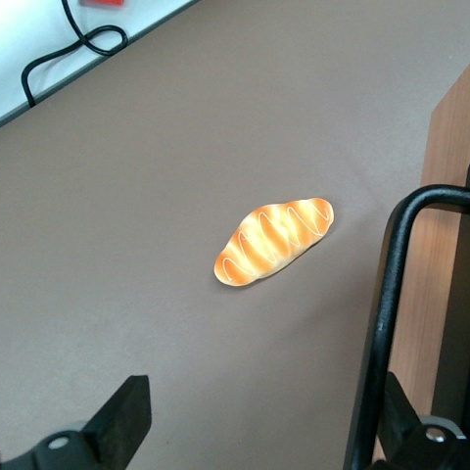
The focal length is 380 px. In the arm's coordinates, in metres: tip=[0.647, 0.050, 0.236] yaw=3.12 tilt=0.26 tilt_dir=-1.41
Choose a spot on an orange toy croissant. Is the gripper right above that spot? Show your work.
Orange toy croissant: at (275, 234)
Spot straight below the gripper: (284, 312)
Error right in the picture ≈ -0.006 m
Error up in the picture ≈ 0.076 m
Picture right, in the arm's axes = (cos(yaw), sin(yaw)) = (cos(3.12), sin(3.12)) = (-1.000, 0.022)
Picture up, in the arm's axes = (-sin(yaw), cos(yaw)) = (-0.022, -1.000)
Move = error right × picture right + error up × picture up = -0.006 × (-1.000, 0.022) + 0.076 × (-0.022, -1.000) = (0.004, -0.076) m
Target = tip + move = (0.647, 0.050) + (0.004, -0.076) = (0.651, -0.026) m
Distance to move = √(0.004² + (-0.076)²) = 0.076 m
Lined up (within 0.02 m)? 0.076 ≥ 0.02, so no
